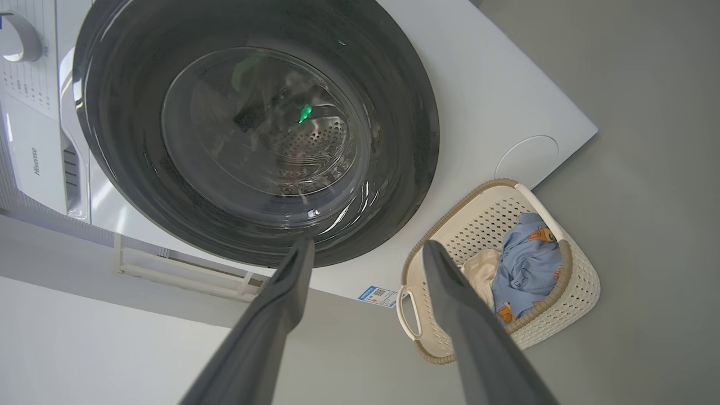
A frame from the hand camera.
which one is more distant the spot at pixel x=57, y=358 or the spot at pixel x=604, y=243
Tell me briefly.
The spot at pixel x=57, y=358 is more distant.

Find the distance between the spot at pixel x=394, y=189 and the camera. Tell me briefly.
That's 42.9 centimeters.

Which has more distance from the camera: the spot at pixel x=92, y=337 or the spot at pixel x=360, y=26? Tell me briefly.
I'd go with the spot at pixel x=92, y=337.

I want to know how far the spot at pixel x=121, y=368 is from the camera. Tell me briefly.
Somewhere near 123.8 centimeters.

